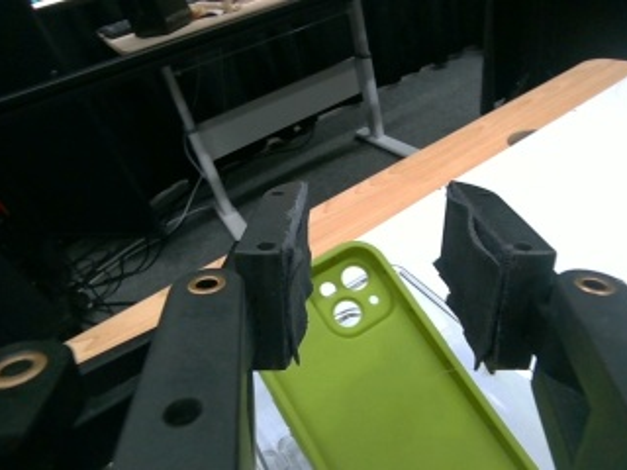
The camera is separated from pixel (x=441, y=61) by 2385 millimetres.
The camera is separated from pixel (x=93, y=75) by 829 millimetres.
The camera is separated from pixel (x=371, y=143) by 1876 millimetres.
The camera is separated from pixel (x=296, y=371) by 185 millimetres.
